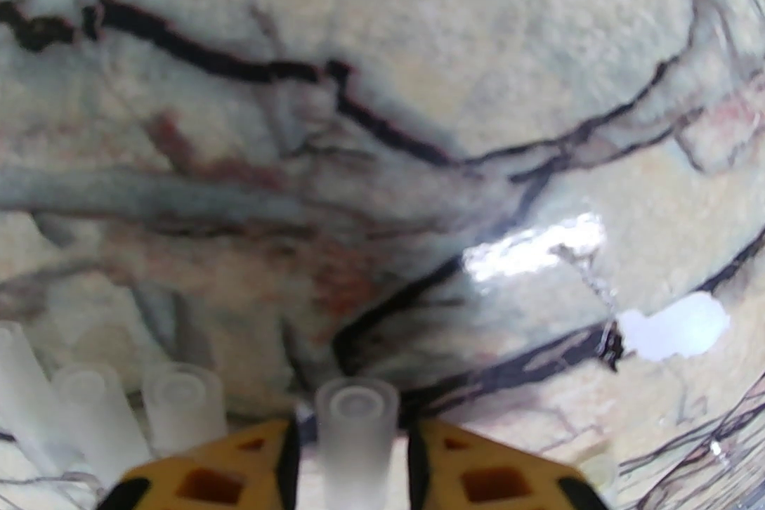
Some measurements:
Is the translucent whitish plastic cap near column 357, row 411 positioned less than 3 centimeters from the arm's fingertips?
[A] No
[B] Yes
[B] Yes
